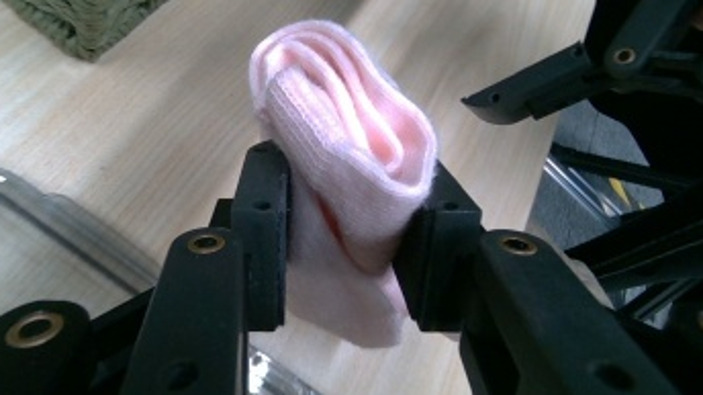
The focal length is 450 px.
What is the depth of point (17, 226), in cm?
12.9
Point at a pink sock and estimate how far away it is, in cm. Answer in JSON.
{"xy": [350, 132], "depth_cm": 8.9}
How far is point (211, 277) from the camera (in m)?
0.065
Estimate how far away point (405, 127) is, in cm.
9.0
